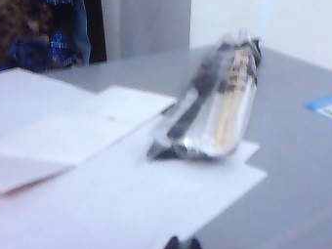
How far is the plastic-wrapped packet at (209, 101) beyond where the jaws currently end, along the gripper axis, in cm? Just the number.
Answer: 18.2
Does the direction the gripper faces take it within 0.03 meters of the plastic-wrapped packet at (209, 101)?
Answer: Nope.
